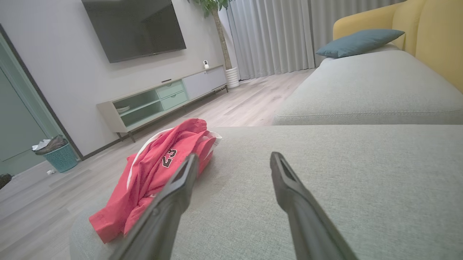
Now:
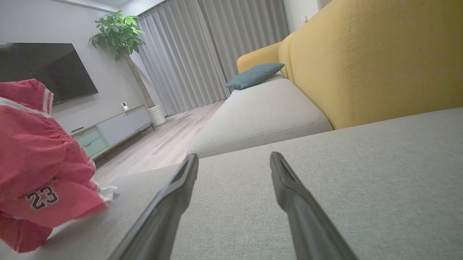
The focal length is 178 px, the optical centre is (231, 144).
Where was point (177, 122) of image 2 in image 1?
[250, 87]
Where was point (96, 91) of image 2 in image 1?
[184, 47]
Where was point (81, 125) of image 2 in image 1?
[169, 77]
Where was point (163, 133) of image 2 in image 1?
[236, 96]
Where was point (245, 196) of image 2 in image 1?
[387, 177]
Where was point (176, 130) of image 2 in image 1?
[249, 95]
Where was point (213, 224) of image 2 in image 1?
[346, 197]
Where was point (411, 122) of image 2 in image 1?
out of view
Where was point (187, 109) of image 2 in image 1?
[261, 76]
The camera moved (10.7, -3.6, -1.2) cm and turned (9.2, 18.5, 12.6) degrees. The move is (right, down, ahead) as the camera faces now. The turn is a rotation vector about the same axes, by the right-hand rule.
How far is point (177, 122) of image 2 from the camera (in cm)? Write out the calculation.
Same point in image 1: (250, 87)
Lens distortion: small
With the camera's turn undone = (250, 87) rotated by (-9.2, -18.5, -12.6) degrees = (183, 120)
Parallax in x = 183 - 177 = 6 px, too small to triangulate
Estimated depth ≈ 317.8 cm
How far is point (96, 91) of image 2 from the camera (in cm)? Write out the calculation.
Same point in image 1: (184, 47)
Lens distortion: small
With the camera's turn undone = (184, 47) rotated by (-9.2, -18.5, -12.6) degrees = (101, 89)
Parallax in x = 101 - 96 = 5 px, too small to triangulate
Estimated depth ≈ 255.1 cm
